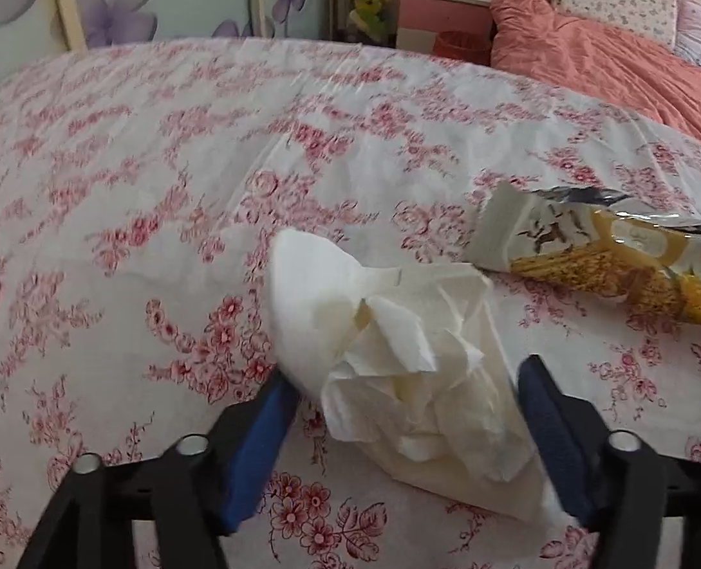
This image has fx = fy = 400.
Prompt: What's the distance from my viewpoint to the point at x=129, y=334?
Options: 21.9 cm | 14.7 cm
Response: 14.7 cm

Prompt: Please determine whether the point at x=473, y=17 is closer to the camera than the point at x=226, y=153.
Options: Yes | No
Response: No

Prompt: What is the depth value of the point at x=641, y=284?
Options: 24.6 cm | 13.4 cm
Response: 13.4 cm

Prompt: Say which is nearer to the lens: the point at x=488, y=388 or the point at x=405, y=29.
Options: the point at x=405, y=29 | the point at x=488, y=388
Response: the point at x=488, y=388

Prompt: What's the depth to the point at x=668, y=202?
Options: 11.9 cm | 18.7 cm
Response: 18.7 cm

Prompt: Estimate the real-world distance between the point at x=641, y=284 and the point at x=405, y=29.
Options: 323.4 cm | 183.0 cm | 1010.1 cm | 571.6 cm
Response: 183.0 cm

